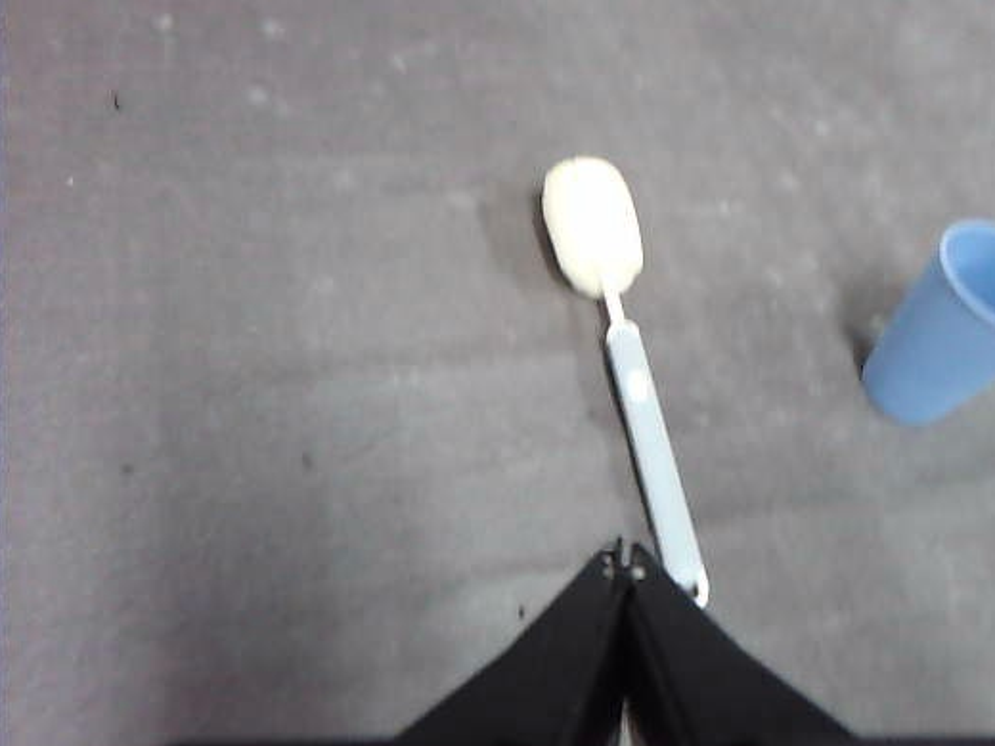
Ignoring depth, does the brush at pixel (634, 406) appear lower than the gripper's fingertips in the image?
no
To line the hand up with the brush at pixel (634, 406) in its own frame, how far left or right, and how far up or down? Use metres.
right 0.006 metres, then down 0.098 metres
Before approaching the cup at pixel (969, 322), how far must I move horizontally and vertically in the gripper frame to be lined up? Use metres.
right 0.181 metres, then down 0.051 metres
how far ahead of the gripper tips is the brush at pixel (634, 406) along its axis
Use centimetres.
32.6 centimetres
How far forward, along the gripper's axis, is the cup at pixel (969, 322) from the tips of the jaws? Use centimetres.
32.6 centimetres
